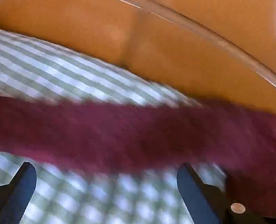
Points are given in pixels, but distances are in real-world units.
- what is distance between point (180, 142) and point (158, 45)
- about 21.8 cm
- Range to point (119, 167)?
- about 23.5 cm
- Point (183, 122) is how far from point (119, 167)?
- about 13.1 cm
